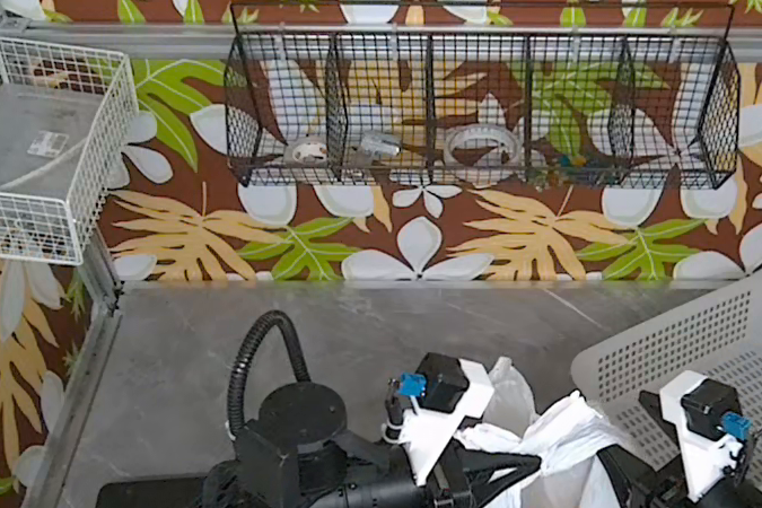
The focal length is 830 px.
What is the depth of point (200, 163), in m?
1.098
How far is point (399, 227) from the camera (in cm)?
119.3
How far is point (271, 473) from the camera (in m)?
0.510
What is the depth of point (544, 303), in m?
1.219
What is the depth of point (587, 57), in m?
0.949
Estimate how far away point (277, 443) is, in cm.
51.9
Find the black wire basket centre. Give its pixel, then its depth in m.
(375, 92), 1.008 m
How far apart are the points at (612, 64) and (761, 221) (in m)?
0.374
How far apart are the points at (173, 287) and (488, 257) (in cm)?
48.1
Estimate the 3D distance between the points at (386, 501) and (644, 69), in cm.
63.8
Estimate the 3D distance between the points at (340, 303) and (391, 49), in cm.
39.7
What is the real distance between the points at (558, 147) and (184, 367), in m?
0.589
